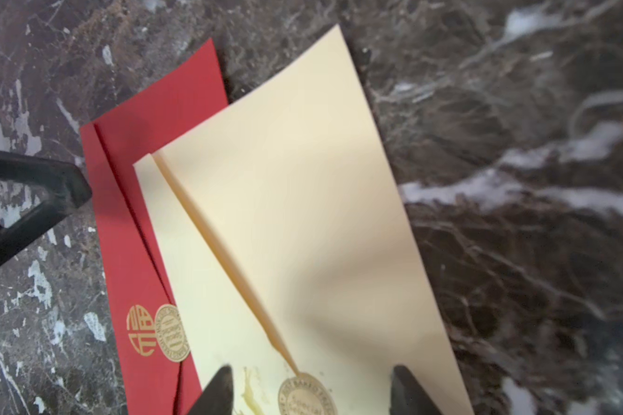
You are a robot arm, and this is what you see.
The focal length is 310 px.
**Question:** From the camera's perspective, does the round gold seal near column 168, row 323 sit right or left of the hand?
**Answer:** Left.

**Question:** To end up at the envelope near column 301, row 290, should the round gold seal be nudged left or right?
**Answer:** Right.

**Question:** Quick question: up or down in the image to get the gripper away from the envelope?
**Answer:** Down.

